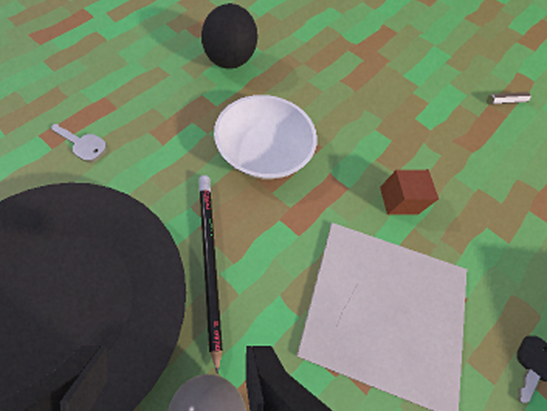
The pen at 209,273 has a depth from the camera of 8.3 inches.
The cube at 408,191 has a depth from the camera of 9.8 inches.
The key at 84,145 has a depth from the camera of 9.7 inches.
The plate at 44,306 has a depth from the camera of 7.3 inches.
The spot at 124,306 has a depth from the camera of 7.7 inches.
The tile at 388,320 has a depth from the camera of 8.8 inches.
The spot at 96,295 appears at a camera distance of 7.7 inches.
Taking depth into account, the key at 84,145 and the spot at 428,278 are 11.1 inches apart.
